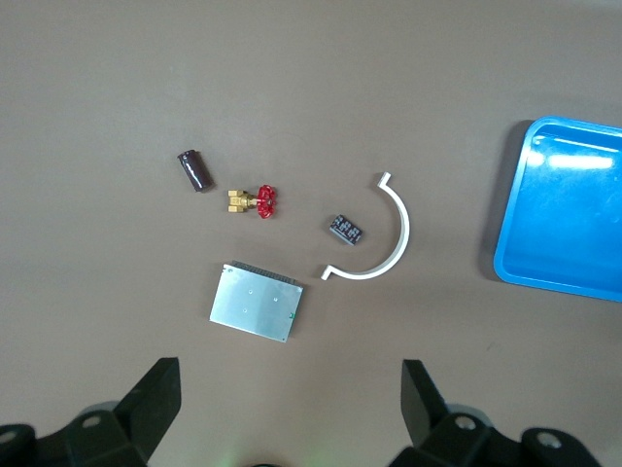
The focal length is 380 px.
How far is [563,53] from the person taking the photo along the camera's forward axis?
578 mm

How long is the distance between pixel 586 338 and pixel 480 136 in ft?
1.313

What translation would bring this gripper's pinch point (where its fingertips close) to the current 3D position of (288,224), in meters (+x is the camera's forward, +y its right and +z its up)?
(0.457, -0.032, 0.084)

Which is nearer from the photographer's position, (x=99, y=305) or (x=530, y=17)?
(x=530, y=17)

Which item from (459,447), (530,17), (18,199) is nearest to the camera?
(459,447)

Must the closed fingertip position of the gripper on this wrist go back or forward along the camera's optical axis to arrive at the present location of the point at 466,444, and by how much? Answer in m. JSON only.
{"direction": "back", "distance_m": 0.069}

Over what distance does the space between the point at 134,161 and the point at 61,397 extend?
44.5 centimetres

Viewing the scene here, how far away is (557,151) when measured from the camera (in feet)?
1.965

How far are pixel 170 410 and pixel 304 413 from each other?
588 millimetres

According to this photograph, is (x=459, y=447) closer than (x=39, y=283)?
Yes

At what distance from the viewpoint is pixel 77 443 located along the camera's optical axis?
0.096 metres

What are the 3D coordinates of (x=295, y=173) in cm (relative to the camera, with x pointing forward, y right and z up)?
(60.8, -2.9, 10.3)

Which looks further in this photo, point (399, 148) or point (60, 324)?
point (60, 324)

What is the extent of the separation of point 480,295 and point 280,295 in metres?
0.340

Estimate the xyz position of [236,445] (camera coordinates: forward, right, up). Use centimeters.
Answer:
(68.5, -14.2, -37.9)

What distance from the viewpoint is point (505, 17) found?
0.569m

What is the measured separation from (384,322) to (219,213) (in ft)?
1.096

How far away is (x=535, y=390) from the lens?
667 millimetres

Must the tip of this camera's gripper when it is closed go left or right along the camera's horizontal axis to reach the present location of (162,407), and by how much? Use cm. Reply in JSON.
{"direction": "left", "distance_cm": 4.4}

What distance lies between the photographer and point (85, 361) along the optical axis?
2.158 feet

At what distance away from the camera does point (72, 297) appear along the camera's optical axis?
2.097 ft

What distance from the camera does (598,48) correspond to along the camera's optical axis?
1.892 feet

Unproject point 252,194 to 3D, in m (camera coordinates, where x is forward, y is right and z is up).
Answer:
(0.613, -0.100, 0.071)

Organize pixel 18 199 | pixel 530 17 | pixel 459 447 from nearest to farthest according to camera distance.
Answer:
pixel 459 447 → pixel 530 17 → pixel 18 199

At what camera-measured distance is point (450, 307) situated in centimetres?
64.3

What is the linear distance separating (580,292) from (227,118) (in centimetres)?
63.4

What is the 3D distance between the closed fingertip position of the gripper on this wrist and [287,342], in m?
0.505
